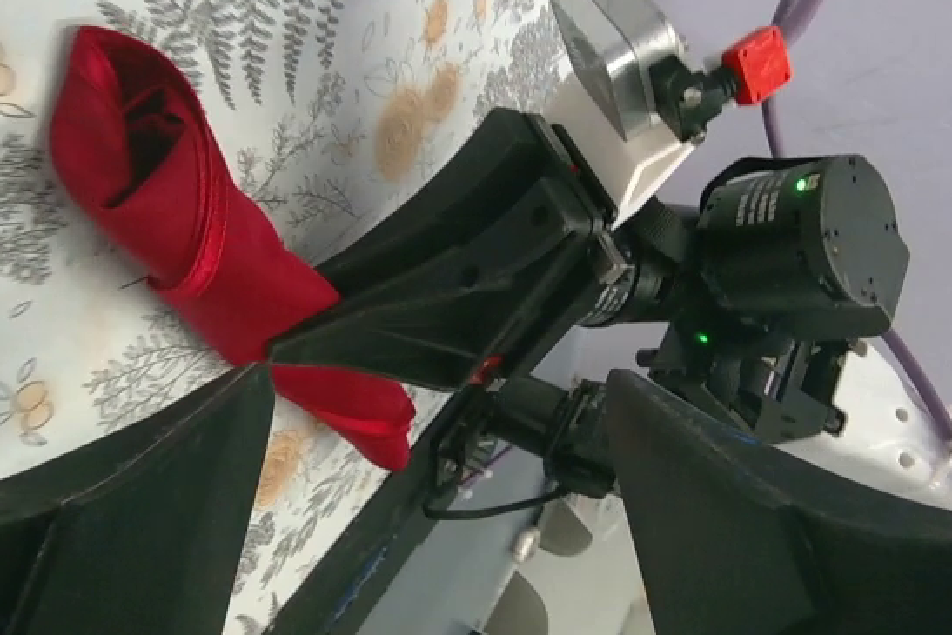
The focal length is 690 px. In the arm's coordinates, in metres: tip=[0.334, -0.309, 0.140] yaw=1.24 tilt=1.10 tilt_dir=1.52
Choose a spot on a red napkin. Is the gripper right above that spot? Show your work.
Red napkin: at (140, 164)
Where the gripper would land: (77, 245)
Error right in the image ≈ 0.014 m
Error up in the image ≈ 0.024 m
Image right, in the arm's axes = (cos(yaw), sin(yaw)) = (cos(1.24), sin(1.24)) = (0.325, 0.946)
Image up, in the arm's axes = (-sin(yaw), cos(yaw)) = (-0.946, 0.325)
Move = error right · image right + error up · image up = 0.014 · (0.325, 0.946) + 0.024 · (-0.946, 0.325) = (-0.018, 0.021) m
Target = tip + move = (0.334, -0.309) + (-0.018, 0.021) = (0.316, -0.288) m
Distance to move = √((-0.018)² + 0.021²) = 0.028 m
Lined up (within 0.02 m)? 0.028 ≥ 0.02, so no
